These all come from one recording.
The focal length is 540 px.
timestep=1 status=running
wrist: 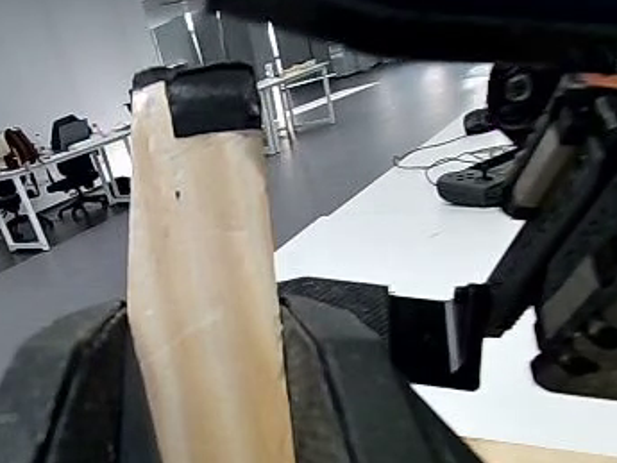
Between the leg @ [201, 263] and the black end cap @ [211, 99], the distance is 32 mm.
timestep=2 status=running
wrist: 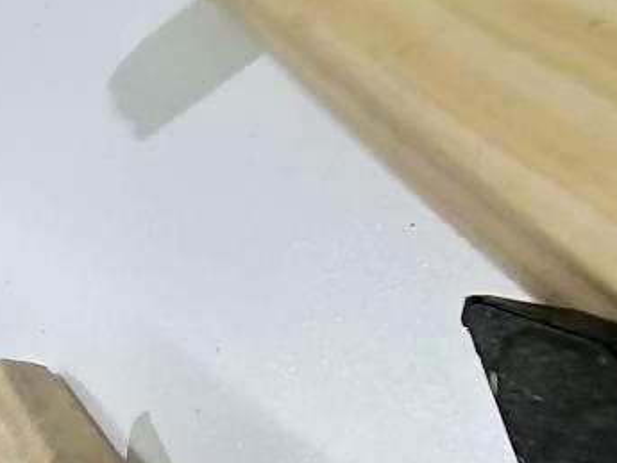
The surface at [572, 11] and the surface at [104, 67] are 183 mm apart.
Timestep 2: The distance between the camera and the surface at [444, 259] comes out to 117 mm.
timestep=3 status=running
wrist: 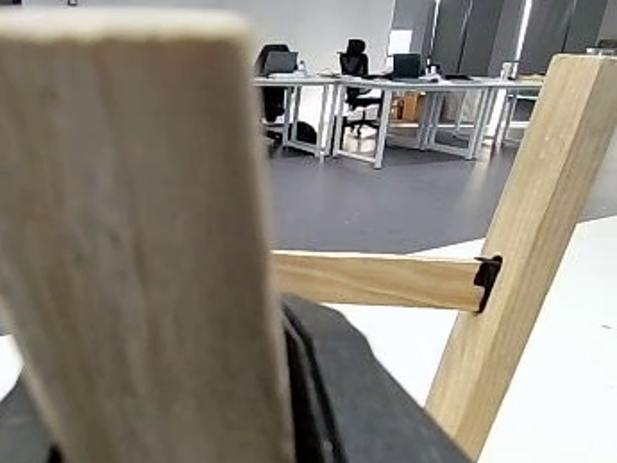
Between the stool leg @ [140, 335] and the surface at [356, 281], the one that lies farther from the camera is the surface at [356, 281].
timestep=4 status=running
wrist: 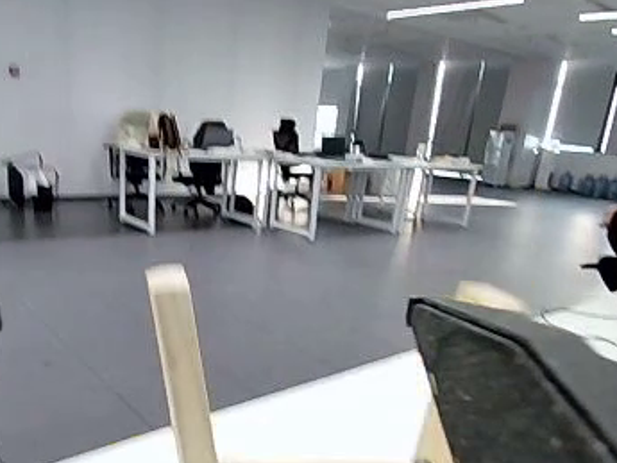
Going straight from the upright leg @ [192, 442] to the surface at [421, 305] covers 135 mm.
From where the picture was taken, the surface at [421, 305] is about 101 mm away.
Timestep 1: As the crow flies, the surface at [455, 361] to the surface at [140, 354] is 102 mm.
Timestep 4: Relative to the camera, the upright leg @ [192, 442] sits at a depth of 197 mm.
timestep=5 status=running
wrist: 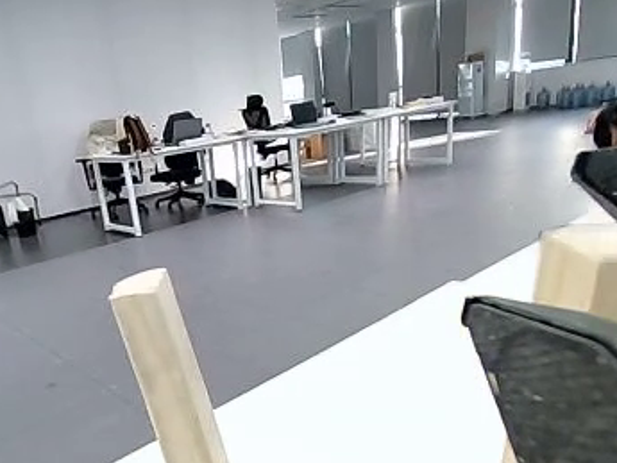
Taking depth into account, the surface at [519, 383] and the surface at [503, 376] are 5 mm apart.
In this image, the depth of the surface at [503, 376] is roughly 87 mm.
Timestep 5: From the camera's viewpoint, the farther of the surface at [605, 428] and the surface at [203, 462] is the surface at [203, 462].
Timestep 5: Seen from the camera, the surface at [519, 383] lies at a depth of 82 mm.
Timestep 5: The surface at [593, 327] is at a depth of 73 mm.
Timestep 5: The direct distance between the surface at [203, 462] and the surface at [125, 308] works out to 60 mm.
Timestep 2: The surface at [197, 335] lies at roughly 138 mm from the camera.
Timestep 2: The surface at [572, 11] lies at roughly 100 mm from the camera.
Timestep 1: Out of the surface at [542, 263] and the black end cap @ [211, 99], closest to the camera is the black end cap @ [211, 99].
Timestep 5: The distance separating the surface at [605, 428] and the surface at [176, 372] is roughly 128 mm.
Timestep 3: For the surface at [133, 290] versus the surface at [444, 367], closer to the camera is the surface at [133, 290].
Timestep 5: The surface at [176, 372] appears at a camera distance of 165 mm.
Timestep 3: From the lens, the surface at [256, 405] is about 54 mm away.
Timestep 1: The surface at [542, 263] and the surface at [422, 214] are 692 mm apart.
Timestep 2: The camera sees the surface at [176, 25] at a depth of 213 mm.
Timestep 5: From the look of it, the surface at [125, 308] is 160 mm from the camera.
